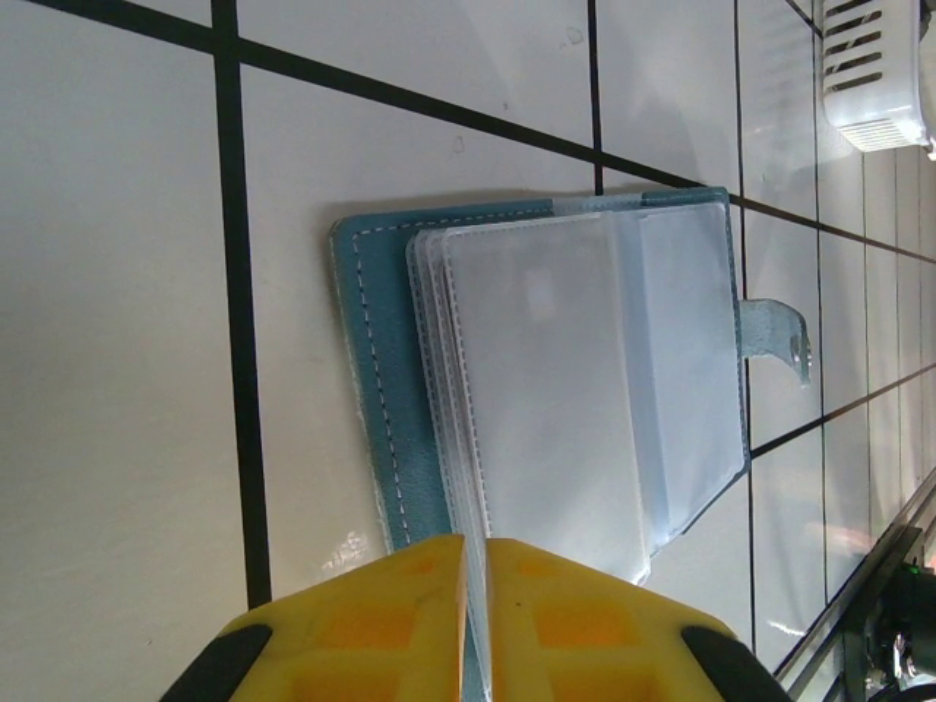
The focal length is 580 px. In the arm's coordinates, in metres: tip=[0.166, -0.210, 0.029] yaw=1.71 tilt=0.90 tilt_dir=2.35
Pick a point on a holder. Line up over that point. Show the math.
Holder: at (373, 367)
Spot straight below the gripper: (414, 545)
Error right in the image: about -0.009 m
Error up in the image: about 0.032 m
Image right, in the arm's axes = (cos(yaw), sin(yaw)) = (cos(1.71), sin(1.71)) = (-0.139, 0.990)
Image up, in the arm's axes = (-sin(yaw), cos(yaw)) = (-0.990, -0.139)
Move = error right * image right + error up * image up = -0.009 * (-0.139, 0.990) + 0.032 * (-0.990, -0.139) = (-0.030, -0.013) m
Goal = tip + move = (0.166, -0.210) + (-0.030, -0.013) = (0.136, -0.223) m
Length of the move = sqrt((-0.030)^2 + (-0.013)^2) = 0.033 m
Already lined up (within 0.02 m)? 0.033 >= 0.02, so no
